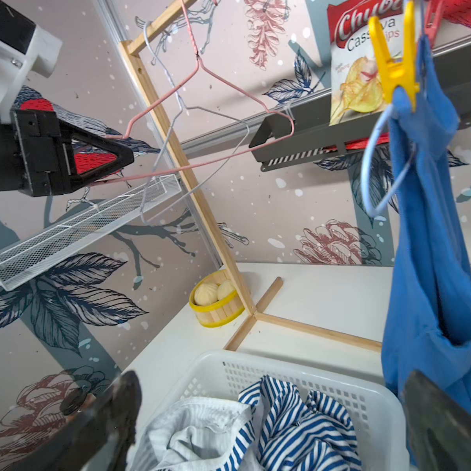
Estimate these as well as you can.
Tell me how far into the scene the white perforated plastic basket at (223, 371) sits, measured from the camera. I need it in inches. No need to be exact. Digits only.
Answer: 19
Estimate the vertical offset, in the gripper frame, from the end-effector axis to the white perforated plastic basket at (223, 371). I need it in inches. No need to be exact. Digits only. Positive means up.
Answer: -13
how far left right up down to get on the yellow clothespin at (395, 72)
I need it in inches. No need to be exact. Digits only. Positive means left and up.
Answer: (-3, +4)
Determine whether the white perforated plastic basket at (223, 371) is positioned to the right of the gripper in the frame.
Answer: No
